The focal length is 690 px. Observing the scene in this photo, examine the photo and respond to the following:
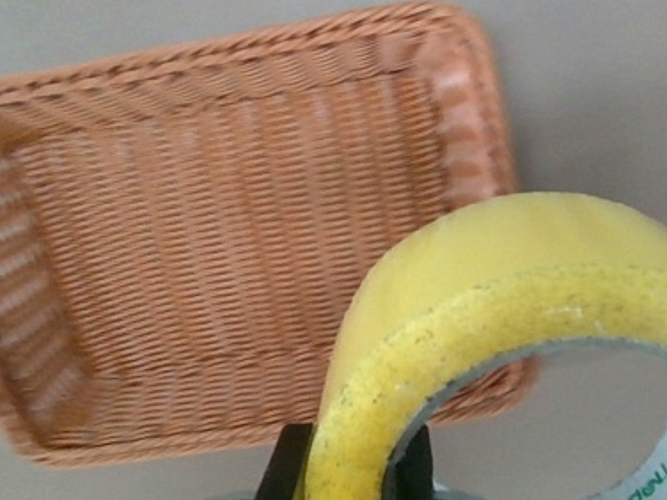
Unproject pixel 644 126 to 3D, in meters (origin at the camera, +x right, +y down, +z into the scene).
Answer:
(0.193, -0.076, 0.406)

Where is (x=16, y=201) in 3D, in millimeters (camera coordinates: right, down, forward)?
(-206, -33, 466)

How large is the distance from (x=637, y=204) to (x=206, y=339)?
30.2cm

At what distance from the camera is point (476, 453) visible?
495 mm

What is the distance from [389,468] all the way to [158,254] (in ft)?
1.19

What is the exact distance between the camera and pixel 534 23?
0.40 m

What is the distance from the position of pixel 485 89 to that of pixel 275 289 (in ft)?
0.65

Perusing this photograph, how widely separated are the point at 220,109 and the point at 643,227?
334 mm

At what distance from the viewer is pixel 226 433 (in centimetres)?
44.4

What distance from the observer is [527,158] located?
0.42 m

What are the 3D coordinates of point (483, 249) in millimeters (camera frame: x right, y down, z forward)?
(30, 0, 134)

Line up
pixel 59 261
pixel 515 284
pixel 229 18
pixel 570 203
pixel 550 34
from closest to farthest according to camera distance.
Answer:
pixel 515 284 → pixel 570 203 → pixel 550 34 → pixel 229 18 → pixel 59 261

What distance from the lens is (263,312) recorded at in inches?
18.74

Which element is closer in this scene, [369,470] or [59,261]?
[369,470]

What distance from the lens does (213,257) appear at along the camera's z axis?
18.44 inches

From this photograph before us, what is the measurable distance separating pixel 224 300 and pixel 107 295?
3.21 inches

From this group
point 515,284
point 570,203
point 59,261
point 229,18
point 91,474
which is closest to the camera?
point 515,284

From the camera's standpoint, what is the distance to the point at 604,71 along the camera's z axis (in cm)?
39.9

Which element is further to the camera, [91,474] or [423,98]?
[91,474]

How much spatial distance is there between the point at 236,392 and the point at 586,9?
12.88 inches

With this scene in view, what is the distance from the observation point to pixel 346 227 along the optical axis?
44.8cm

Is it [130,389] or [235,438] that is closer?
[235,438]

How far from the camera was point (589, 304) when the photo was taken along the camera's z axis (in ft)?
0.39
